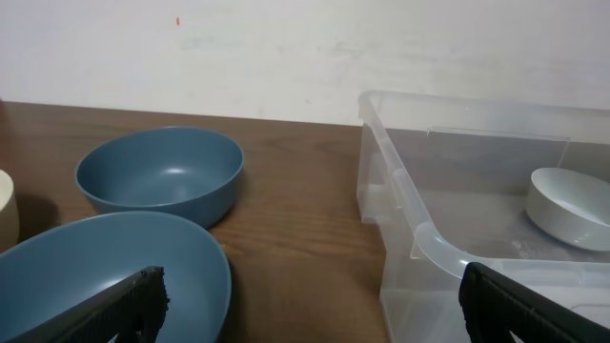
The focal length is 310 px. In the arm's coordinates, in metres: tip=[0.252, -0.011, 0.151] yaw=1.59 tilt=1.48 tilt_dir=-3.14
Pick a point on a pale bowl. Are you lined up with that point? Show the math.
Pale bowl: pixel (567, 206)
Going straight down, the gripper lands: below the image
Error right in the image ≈ 0.317 m
Error up in the image ≈ 0.219 m
Image right, in the arm's axes = (cos(yaw), sin(yaw)) = (cos(1.59), sin(1.59)) = (-0.019, 1.000)
Image up, in the arm's axes = (-sin(yaw), cos(yaw)) = (-1.000, -0.019)
Move = error right * image right + error up * image up = 0.317 * (-0.019, 1.000) + 0.219 * (-1.000, -0.019) = (-0.225, 0.313) m
Target = tip + move = (0.252, -0.011) + (-0.225, 0.313) = (0.027, 0.302) m
Distance to move = sqrt((-0.225)^2 + 0.313^2) = 0.385 m
Lined up (within 0.02 m)? 0.385 >= 0.02, so no
